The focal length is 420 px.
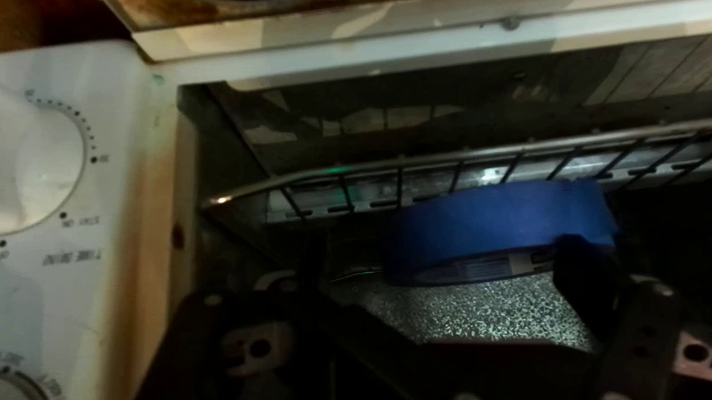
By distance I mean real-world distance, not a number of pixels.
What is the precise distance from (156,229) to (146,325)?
2.6 centimetres

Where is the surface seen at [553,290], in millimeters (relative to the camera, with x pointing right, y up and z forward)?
(156, -72, 330)

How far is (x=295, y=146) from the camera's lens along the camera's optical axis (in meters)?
0.21

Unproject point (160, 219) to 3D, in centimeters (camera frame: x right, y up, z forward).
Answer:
(-5.6, -0.6, 12.2)

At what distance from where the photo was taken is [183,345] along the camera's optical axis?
91 mm

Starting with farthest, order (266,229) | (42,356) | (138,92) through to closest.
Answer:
(266,229), (138,92), (42,356)

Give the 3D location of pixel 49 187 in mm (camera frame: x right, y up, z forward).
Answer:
(-83, 3, 116)

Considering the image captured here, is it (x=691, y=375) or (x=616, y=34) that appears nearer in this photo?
(x=691, y=375)

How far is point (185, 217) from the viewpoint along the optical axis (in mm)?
130

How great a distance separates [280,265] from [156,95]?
113 millimetres

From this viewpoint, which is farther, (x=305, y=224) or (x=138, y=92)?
(x=305, y=224)

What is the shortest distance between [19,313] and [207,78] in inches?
3.30

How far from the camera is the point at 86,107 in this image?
0.416 feet

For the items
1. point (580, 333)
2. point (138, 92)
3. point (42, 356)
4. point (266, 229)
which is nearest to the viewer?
point (42, 356)

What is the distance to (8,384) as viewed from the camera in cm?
10.0

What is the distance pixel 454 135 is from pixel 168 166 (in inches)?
5.57

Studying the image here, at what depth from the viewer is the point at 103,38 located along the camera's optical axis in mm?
166

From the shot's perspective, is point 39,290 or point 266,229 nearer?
point 39,290

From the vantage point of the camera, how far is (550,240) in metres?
0.15

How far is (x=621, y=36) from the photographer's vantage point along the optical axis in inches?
5.38

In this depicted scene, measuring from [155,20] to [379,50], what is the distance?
0.07 m

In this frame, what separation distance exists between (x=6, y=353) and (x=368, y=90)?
14.2 cm

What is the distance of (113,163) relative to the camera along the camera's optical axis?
120mm
